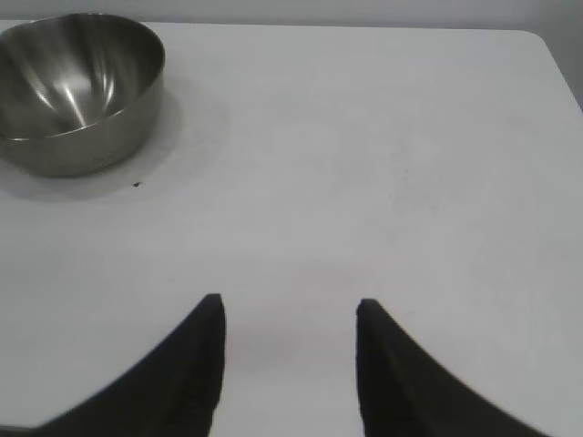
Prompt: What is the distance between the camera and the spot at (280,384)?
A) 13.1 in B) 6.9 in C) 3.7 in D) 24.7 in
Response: A

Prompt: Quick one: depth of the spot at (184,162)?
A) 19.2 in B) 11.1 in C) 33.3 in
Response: A

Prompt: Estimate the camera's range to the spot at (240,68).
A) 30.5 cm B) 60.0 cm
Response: B

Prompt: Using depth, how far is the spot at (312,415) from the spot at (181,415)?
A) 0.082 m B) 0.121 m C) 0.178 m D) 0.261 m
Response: D

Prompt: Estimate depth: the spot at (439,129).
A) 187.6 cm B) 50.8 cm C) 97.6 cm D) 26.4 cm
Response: B

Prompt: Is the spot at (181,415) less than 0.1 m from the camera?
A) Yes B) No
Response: A

